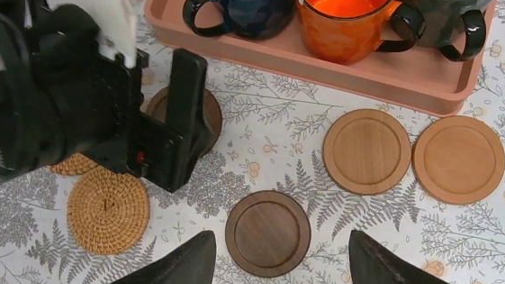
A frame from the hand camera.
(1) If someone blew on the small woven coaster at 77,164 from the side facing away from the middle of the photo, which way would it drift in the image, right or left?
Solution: right
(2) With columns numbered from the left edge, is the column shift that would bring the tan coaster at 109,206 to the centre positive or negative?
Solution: positive
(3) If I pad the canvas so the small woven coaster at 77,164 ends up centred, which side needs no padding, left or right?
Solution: right
